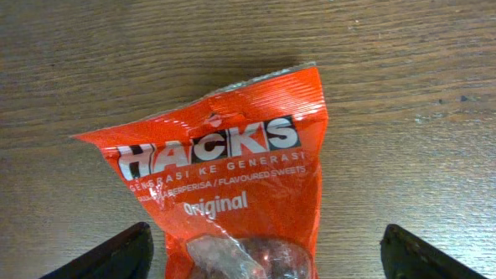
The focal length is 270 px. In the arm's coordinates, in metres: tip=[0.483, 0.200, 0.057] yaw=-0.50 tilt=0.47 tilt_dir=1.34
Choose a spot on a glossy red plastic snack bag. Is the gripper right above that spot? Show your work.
Glossy red plastic snack bag: pixel (214, 162)
Where the gripper would land: (270, 225)
Offset right in the image ≈ -0.025 m
Offset up in the image ≈ 0.024 m
Image right, in the arm's axes = (cos(yaw), sin(yaw)) = (cos(-0.50), sin(-0.50)) = (0.878, -0.479)
Image up, in the arm's axes = (-sin(yaw), cos(yaw)) = (0.479, 0.878)
Move = offset right × image right + offset up × image up = -0.025 × (0.878, -0.479) + 0.024 × (0.479, 0.878) = (-0.010, 0.033) m
Target = tip + move = (0.483, 0.200) + (-0.010, 0.033) = (0.473, 0.233) m
Length of the move = √((-0.010)² + 0.033²) = 0.034 m
Lined up (within 0.02 m)? 0.034 ≥ 0.02, so no
